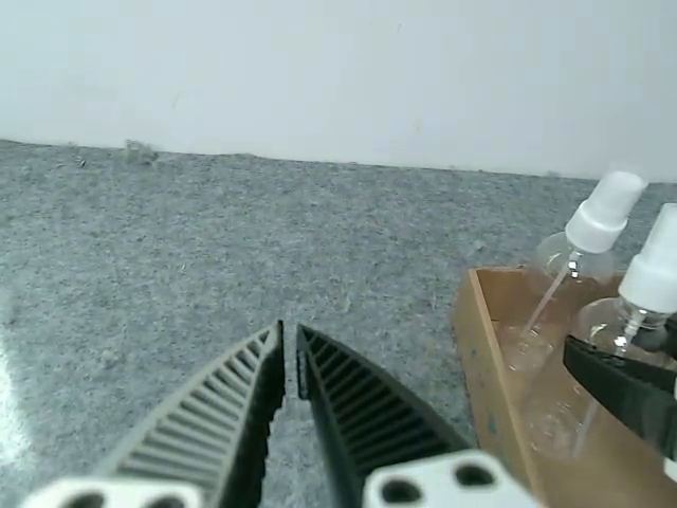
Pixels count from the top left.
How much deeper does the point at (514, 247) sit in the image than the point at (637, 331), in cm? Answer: Close to 22.7 centimeters.
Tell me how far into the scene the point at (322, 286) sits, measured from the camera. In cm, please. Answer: Somewhere near 44.7 centimeters.
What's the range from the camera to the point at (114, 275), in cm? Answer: That's 43.6 centimeters.
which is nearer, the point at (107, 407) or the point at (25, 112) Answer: the point at (107, 407)
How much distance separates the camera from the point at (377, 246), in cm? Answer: It's roughly 47.9 centimeters from the lens.
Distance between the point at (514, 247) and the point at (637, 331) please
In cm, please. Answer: Just about 23.4 centimeters.
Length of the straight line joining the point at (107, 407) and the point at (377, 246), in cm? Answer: Just about 27.3 centimeters.
